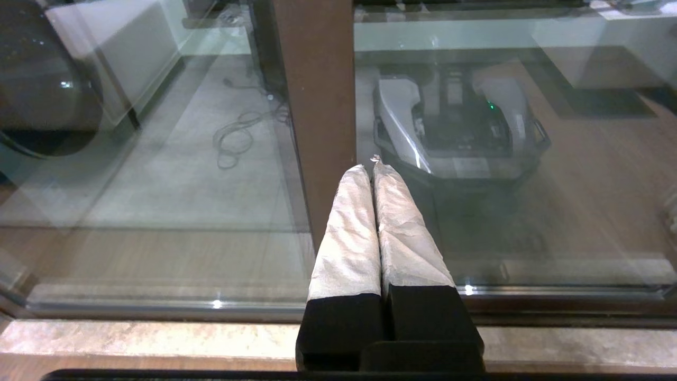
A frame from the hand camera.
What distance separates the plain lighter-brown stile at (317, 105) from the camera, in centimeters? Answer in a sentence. I'd estimate 20.0 cm.
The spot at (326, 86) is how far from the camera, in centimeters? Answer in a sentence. I'd estimate 19.0 cm.
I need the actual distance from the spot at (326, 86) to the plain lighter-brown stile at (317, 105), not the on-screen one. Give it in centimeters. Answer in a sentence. My estimate is 1.4 cm.
